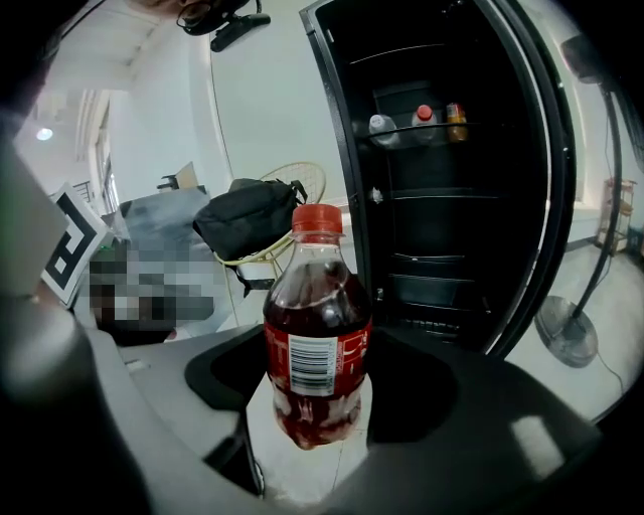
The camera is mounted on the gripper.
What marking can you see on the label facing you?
It has a black and white barcode on it.

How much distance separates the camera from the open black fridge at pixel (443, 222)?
About 17.6 inches.

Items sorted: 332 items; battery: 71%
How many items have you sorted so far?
I have sorted 332 items so far.

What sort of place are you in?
An indoor room with white walls

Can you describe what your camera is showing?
A red-capped bottle of dark drink is held in front of me, with an open black fridge, a black bag on a chair and a floor stand behind it.

